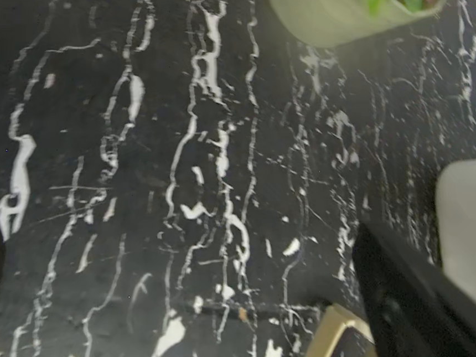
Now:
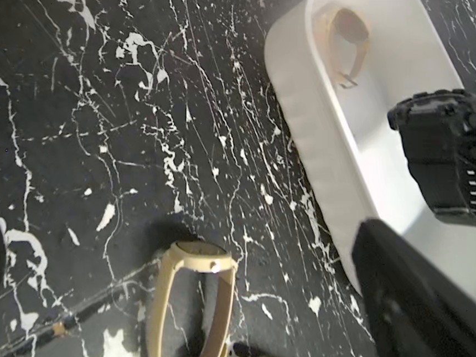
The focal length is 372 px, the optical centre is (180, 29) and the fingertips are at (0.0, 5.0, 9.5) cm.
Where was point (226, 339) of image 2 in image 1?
out of view
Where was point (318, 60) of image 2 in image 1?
out of view
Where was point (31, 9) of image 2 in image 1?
[284, 57]
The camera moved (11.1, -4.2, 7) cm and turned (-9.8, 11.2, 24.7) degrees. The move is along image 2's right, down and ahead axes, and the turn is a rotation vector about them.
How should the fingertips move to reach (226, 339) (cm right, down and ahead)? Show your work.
Same point in image 1: out of view, so can't triangulate
Depth ≈ 20.8 cm
Right of the camera ≈ 2.6 cm
Down from the camera ≈ 16.3 cm
From the fingertips = (right, down, depth) - fingertips = (2.6, 16.3, 20.8) - (0.0, 5.0, 9.5) = (2.6, 11.3, 11.3) cm
Would closing now pinch that exact spot? no
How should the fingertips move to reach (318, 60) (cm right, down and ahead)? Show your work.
Same point in image 1: out of view, so can't triangulate
Depth ≈ 24.6 cm
Right of the camera ≈ 9.1 cm
Down from the camera ≈ 1.9 cm
From the fingertips = (right, down, depth) - fingertips = (9.1, 1.9, 24.6) - (0.0, 5.0, 9.5) = (9.1, -3.1, 15.1) cm
Would closing now pinch that exact spot? no
